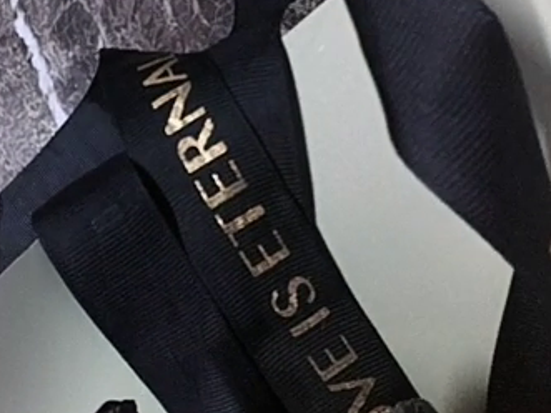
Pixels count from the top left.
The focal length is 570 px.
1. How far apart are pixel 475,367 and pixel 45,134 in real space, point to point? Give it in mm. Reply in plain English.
About 166 millimeters, straight-line.
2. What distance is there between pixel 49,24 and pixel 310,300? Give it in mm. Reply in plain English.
Around 156 millimeters, point to point.
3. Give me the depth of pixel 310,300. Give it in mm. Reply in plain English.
About 118 millimeters from the camera.
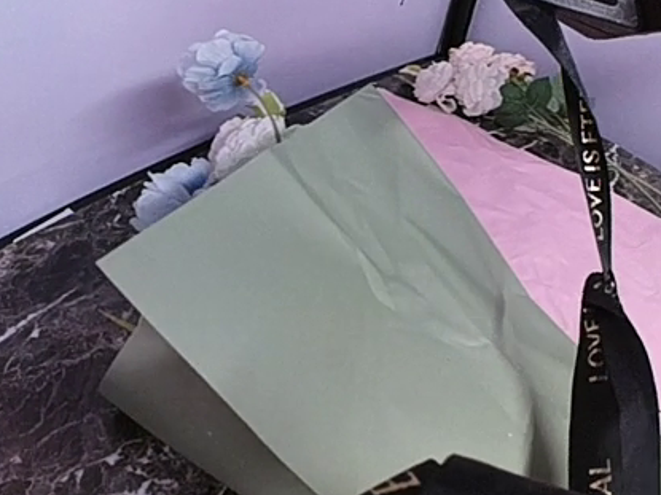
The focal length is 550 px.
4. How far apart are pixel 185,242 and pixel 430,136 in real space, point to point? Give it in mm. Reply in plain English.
About 443 millimeters, straight-line.
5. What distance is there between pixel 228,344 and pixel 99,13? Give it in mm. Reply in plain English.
Around 329 millimeters, point to point.
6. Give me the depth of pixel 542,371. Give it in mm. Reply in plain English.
About 311 millimeters from the camera.
